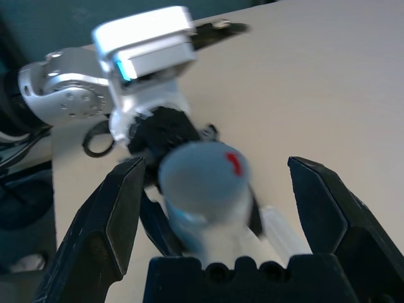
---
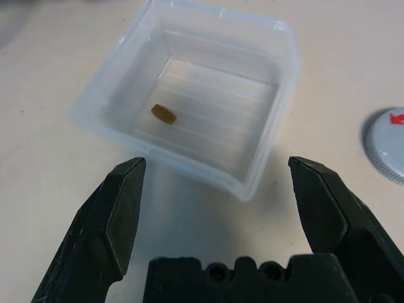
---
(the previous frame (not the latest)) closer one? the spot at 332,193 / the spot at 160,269 spot at 160,269
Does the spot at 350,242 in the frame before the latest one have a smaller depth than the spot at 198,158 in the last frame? yes
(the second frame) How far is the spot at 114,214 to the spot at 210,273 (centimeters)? 3.6
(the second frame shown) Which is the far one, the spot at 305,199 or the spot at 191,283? spot at 305,199
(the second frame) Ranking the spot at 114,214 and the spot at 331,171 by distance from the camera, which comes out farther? spot at 331,171
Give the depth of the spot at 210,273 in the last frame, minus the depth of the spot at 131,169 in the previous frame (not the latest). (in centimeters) -4.6
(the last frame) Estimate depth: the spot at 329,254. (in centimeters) 6.2
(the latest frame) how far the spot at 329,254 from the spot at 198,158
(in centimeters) 11.8
